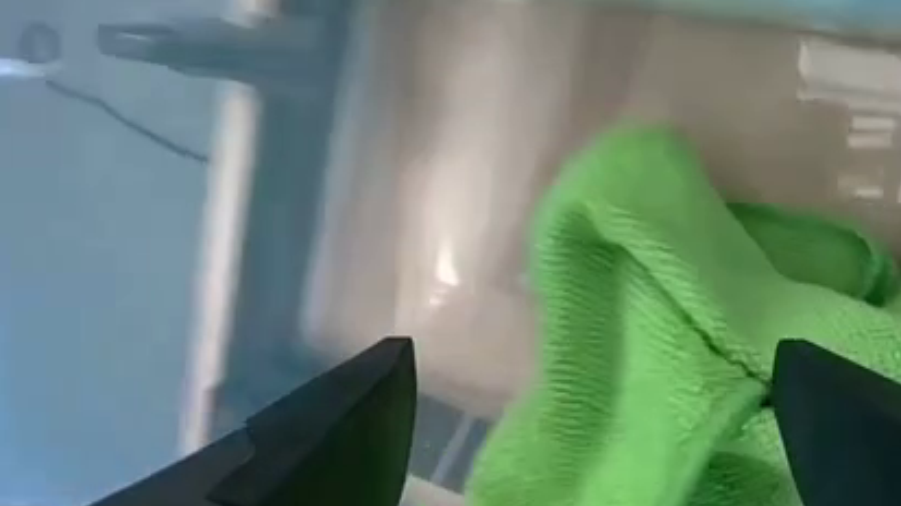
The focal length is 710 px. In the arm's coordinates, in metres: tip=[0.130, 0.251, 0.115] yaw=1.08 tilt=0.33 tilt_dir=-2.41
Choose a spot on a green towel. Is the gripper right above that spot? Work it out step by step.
Green towel: at (681, 280)
Spot straight below the gripper: (653, 293)
Offset right in the picture ≈ 0.007 m
Offset up in the picture ≈ 0.005 m
Picture right, in the arm's axes = (cos(yaw), sin(yaw)) = (cos(1.08), sin(1.08)) = (0.471, 0.882)
Picture up, in the arm's axes = (-sin(yaw), cos(yaw)) = (-0.882, 0.471)
Move = offset right · picture right + offset up · picture up = 0.007 · (0.471, 0.882) + 0.005 · (-0.882, 0.471) = (-0.001, 0.009) m
Goal = tip + move = (0.130, 0.251) + (-0.001, 0.009) = (0.129, 0.260) m
Distance to move = √((-0.001)² + 0.009²) = 0.009 m
Lined up (within 0.02 m)? 0.009 < 0.02, so yes
